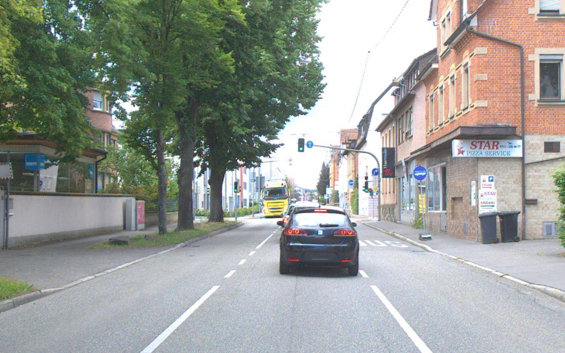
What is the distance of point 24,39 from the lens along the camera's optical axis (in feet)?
66.3

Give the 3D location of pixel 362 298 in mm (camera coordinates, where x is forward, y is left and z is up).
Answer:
(11189, -1298, -1903)

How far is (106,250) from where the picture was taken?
22707 mm

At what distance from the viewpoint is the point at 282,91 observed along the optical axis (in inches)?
1664

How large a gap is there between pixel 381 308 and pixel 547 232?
16836mm

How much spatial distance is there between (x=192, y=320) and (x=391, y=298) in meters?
3.54

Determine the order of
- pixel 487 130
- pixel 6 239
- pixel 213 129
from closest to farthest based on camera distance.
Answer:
pixel 6 239
pixel 487 130
pixel 213 129

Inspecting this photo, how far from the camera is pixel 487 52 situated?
25119 millimetres

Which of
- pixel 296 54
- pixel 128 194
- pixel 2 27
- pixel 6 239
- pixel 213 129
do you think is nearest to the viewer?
pixel 2 27

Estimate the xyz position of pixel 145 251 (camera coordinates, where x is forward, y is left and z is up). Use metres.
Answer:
(22.48, 4.41, -2.32)

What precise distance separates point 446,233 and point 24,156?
71.9 ft

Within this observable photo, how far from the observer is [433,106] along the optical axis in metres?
34.7

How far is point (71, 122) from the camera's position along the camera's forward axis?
21782 millimetres

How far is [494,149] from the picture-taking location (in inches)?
975

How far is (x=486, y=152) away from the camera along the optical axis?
2479 cm

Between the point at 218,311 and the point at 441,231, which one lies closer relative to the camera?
the point at 218,311

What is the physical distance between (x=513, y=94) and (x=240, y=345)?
20343 mm

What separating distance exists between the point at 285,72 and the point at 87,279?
2810 cm

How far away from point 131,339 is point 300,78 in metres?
39.3

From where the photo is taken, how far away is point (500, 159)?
24.9m

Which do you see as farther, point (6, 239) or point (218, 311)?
point (6, 239)

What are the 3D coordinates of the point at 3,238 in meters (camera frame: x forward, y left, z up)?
(22.35, 8.80, -1.89)

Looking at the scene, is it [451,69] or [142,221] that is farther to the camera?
[142,221]
